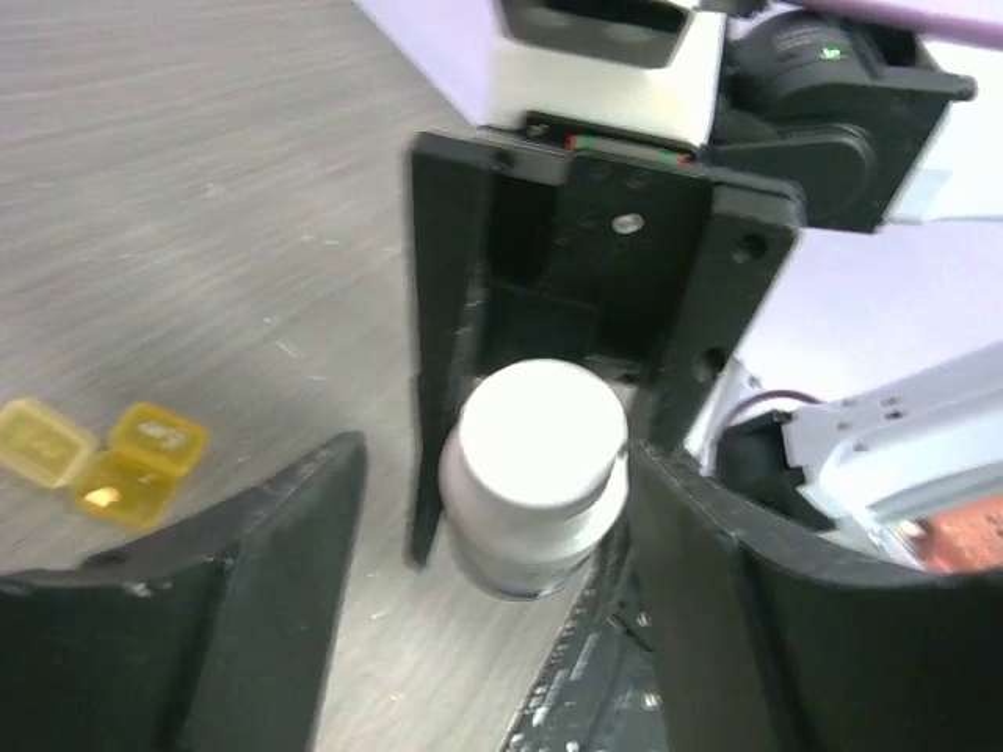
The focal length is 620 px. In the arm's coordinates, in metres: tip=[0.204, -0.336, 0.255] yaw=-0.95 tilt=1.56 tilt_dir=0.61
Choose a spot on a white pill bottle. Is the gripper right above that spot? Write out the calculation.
White pill bottle: pixel (535, 455)
Spot straight below the gripper: (492, 448)
Error right in the picture ≈ 0.007 m
Error up in the picture ≈ -0.005 m
Picture right, in the arm's axes = (cos(yaw), sin(yaw)) = (cos(-0.95), sin(-0.95)) = (0.582, -0.813)
Picture up, in the arm's axes = (-sin(yaw), cos(yaw)) = (0.813, 0.582)
Move = error right * picture right + error up * picture up = 0.007 * (0.582, -0.813) + (-0.005) * (0.813, 0.582) = (0.000, -0.009) m
Target = tip + move = (0.204, -0.336) + (0.000, -0.009) = (0.204, -0.345) m
Length of the move = sqrt(0.000^2 + (-0.009)^2) = 0.009 m
Lined up (within 0.02 m)? 0.009 < 0.02, so yes
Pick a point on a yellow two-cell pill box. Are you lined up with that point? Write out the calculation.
Yellow two-cell pill box: pixel (43, 447)
Spot straight below the gripper: (492, 448)
Error right in the picture ≈ -0.121 m
Error up in the picture ≈ 0.070 m
Picture right, in the arm's axes = (cos(yaw), sin(yaw)) = (cos(-0.95), sin(-0.95)) = (0.582, -0.813)
Picture up, in the arm's axes = (-sin(yaw), cos(yaw)) = (0.813, 0.582)
Move = error right * picture right + error up * picture up = -0.121 * (0.582, -0.813) + 0.070 * (0.813, 0.582) = (-0.014, 0.139) m
Target = tip + move = (0.204, -0.336) + (-0.014, 0.139) = (0.190, -0.197) m
Length of the move = sqrt((-0.014)^2 + 0.139^2) = 0.140 m
Lined up (within 0.02 m)? 0.140 >= 0.02, so no
